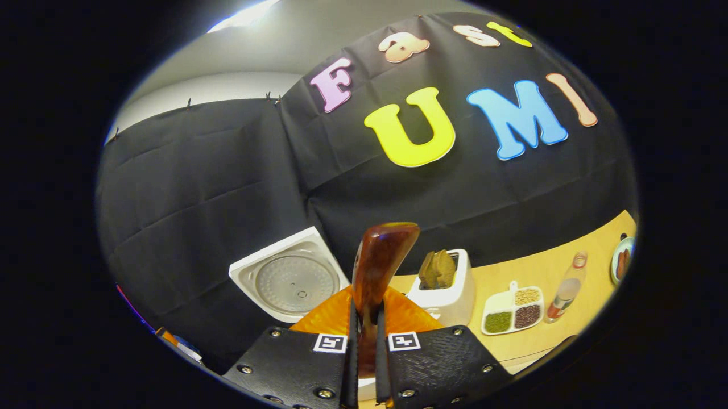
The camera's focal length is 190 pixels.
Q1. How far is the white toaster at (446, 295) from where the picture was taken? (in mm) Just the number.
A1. 298

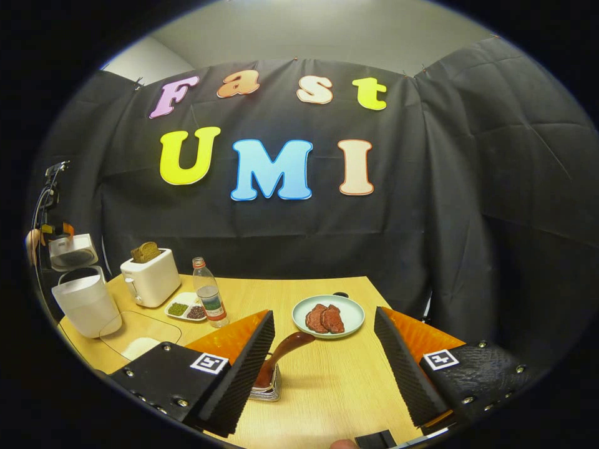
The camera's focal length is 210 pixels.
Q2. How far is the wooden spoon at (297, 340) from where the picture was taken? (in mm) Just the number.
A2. 219

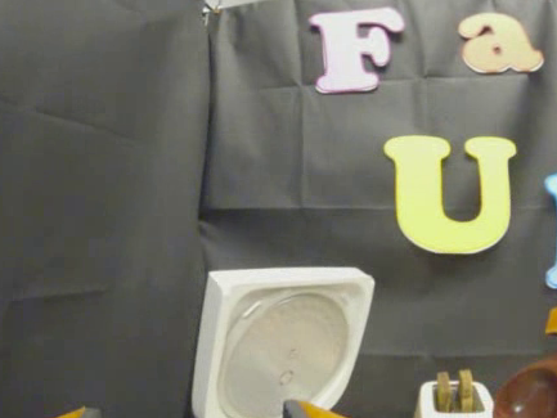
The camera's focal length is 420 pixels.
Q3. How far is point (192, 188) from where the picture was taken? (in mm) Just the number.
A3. 1206

